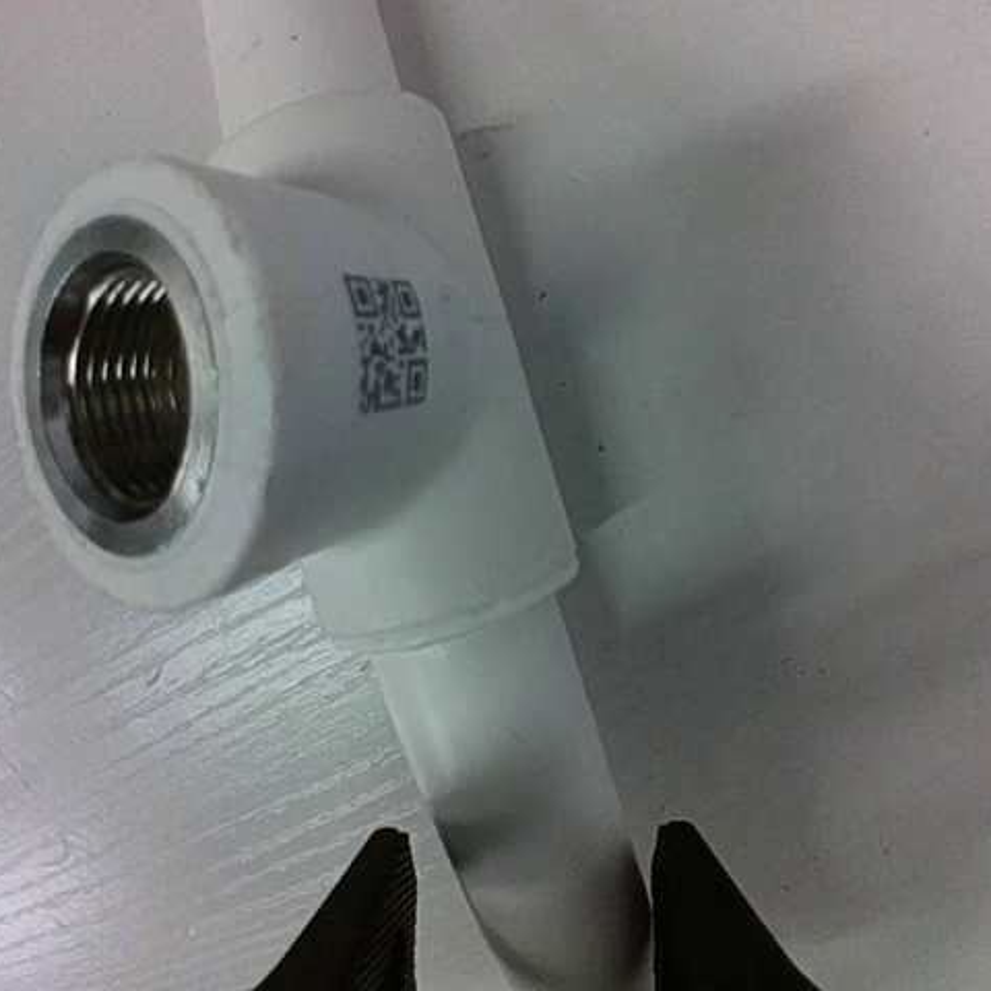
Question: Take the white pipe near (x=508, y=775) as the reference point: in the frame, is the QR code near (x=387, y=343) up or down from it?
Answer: up

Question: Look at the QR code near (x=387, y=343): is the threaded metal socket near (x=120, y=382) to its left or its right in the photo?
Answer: left

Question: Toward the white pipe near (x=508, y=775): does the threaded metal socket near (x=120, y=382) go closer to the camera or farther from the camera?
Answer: farther

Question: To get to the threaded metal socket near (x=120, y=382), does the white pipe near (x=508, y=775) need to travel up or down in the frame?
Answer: up

